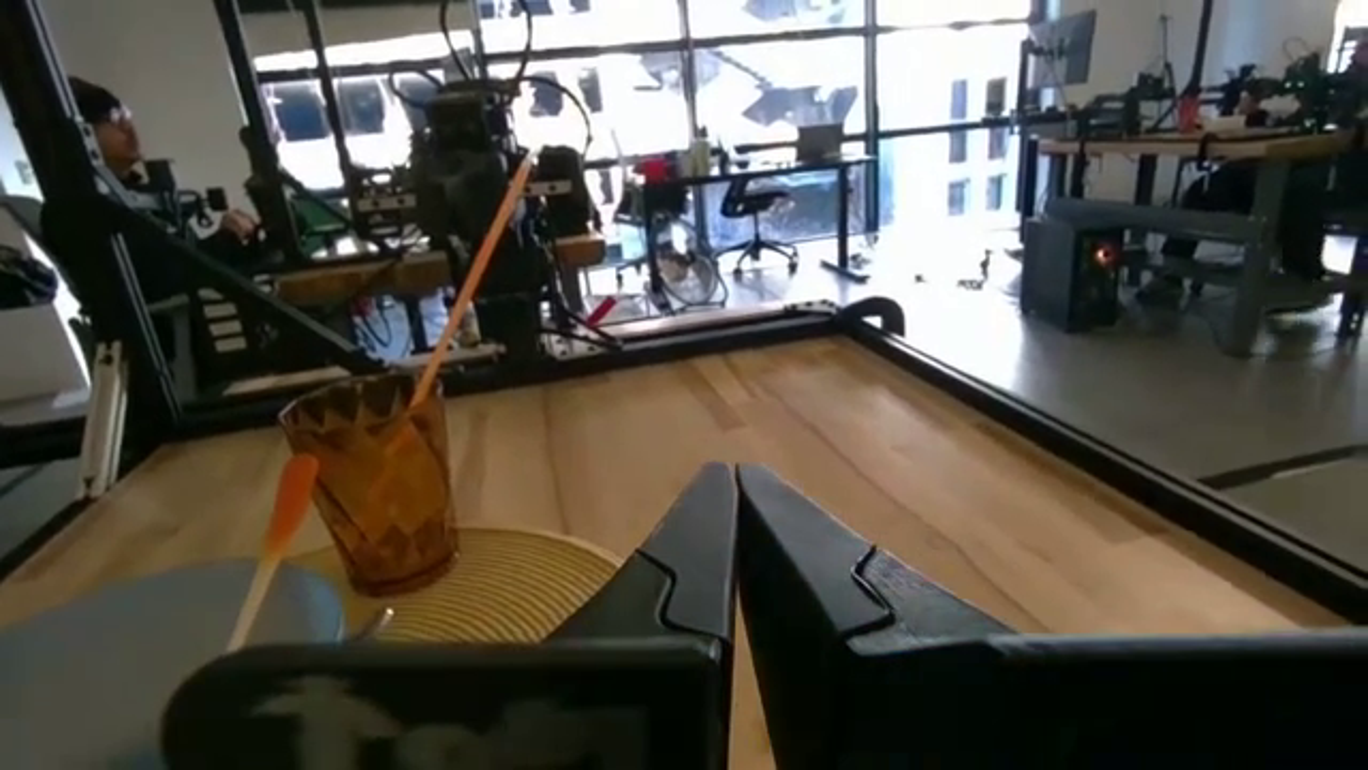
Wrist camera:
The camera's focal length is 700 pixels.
[request] If the orange-tipped stick near (x=302, y=469) were pushed a little toward the left edge of the frame, would it get farther from the centre?
[reply] yes
[request] Is more or less of the cup near (x=372, y=439) found on the photo's right half than on its left half?
[reply] less
[request] If a hook dragged the cup near (x=372, y=439) horizontally until it lined up with the picture's centre, would it move left or right?
[reply] right
